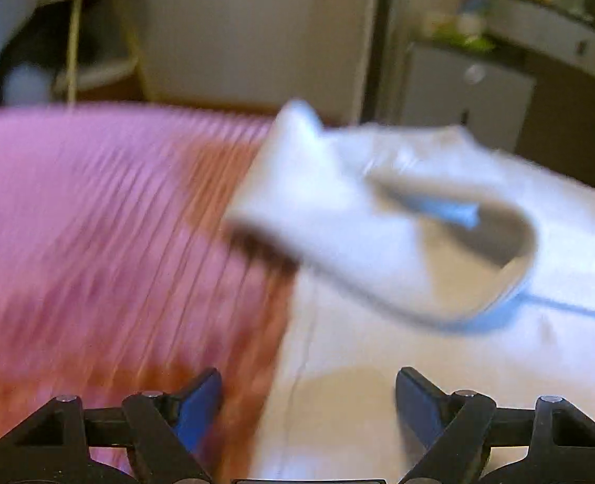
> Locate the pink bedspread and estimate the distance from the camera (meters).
(43, 258), 0.215 m
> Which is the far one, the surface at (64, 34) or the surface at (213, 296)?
The surface at (64, 34).
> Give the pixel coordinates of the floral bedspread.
No floral bedspread in view.
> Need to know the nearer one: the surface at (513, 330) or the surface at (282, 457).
The surface at (282, 457).
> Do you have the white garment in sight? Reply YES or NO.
YES.
